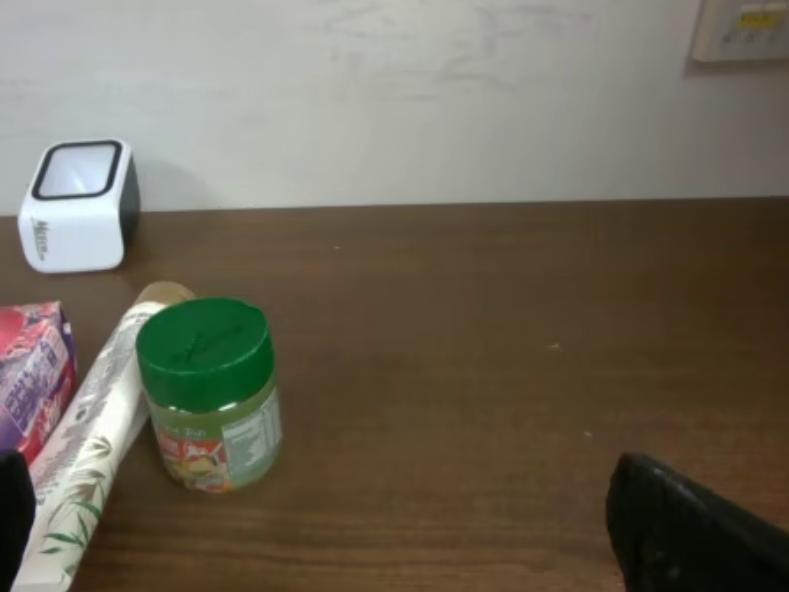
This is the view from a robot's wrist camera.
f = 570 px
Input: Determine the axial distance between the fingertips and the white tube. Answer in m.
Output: 0.135 meters.
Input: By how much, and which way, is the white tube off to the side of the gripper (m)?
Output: Left 0.114 meters.
